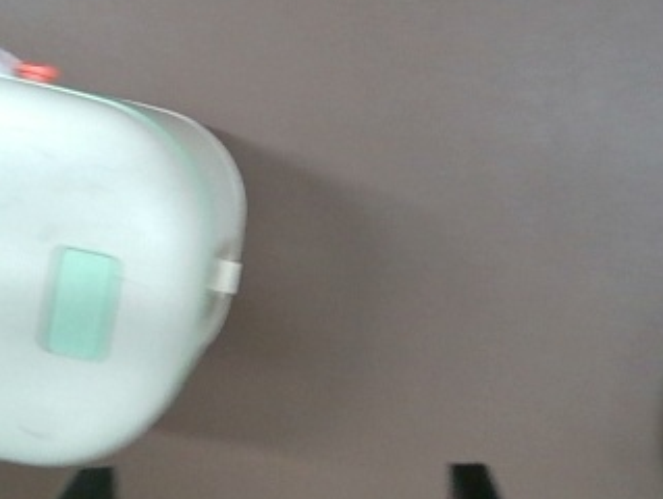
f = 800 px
Looking through the camera, the spot at pixel (x=21, y=408) is about 13.2 inches away.
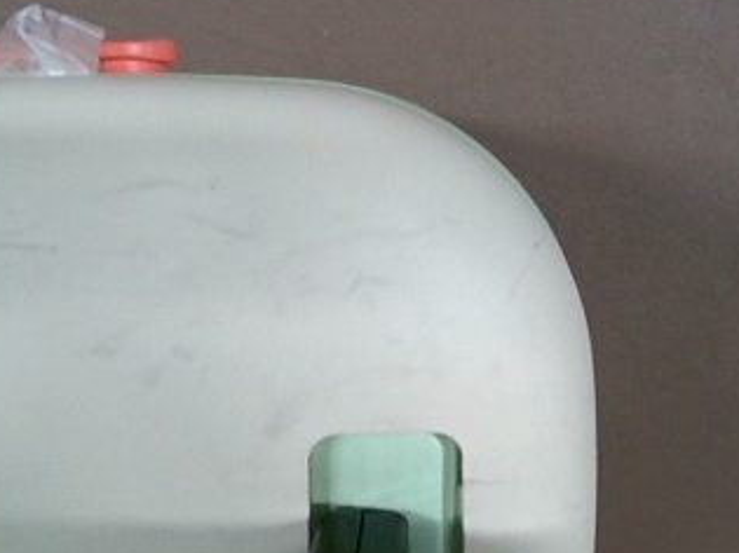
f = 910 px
Looking through the camera, the spot at pixel (x=111, y=134) is about 5.8 inches away.
